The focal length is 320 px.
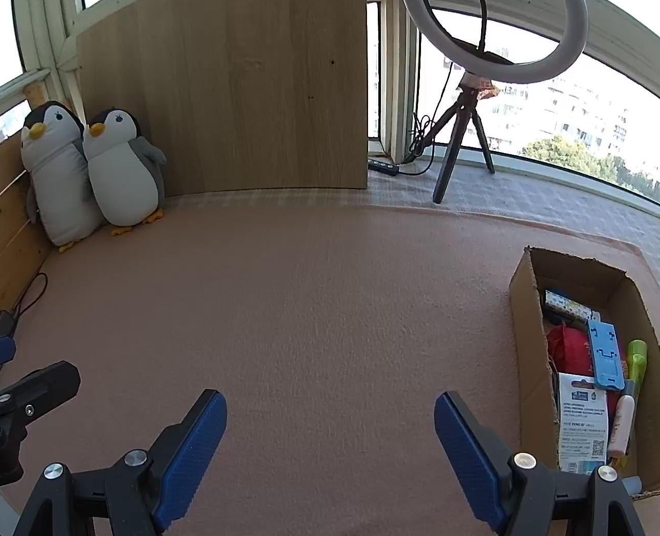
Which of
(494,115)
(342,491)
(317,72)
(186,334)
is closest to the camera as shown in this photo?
(342,491)

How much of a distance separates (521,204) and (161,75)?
66.3 centimetres

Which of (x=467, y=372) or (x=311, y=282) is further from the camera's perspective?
(x=311, y=282)

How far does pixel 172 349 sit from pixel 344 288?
20.4cm

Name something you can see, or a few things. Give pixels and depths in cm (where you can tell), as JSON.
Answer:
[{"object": "open cardboard box", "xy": [528, 323], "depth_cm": 26.0}, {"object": "blue stand", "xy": [603, 346]}, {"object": "green tube", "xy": [636, 362]}, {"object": "white card pack", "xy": [580, 426], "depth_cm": 17.3}, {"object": "tripod", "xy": [465, 110], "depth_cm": 42.7}]

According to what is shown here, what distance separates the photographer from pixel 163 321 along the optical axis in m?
0.335

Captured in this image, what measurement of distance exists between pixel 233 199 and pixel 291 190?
0.330ft

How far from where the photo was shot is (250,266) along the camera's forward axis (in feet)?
1.278

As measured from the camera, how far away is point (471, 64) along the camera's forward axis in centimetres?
35.7

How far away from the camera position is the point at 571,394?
194mm

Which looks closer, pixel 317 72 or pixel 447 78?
pixel 317 72

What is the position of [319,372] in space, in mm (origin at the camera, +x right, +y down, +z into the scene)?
(-9, 96, 282)

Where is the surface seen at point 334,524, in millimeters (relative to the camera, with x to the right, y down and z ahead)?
(4, 192, 182)

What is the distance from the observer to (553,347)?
238mm

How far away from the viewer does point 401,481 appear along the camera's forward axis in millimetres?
204

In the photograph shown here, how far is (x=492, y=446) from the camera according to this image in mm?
66

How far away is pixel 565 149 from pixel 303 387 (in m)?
0.721

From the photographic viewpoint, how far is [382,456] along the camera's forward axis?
22.1 centimetres
